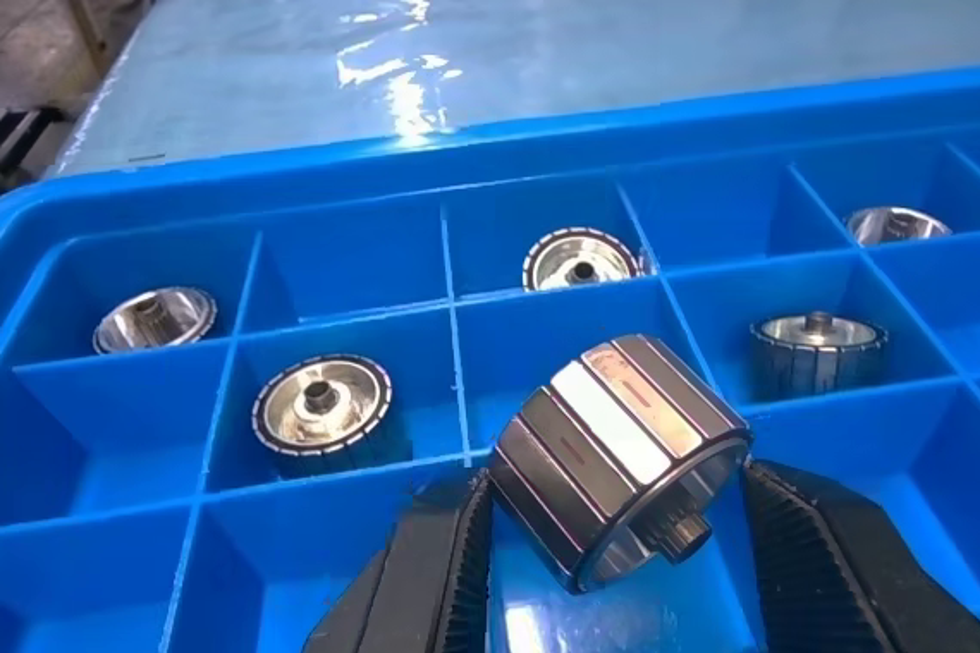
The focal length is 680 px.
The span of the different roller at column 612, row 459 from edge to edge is 3.3 cm.
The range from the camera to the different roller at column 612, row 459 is 9.0 cm.
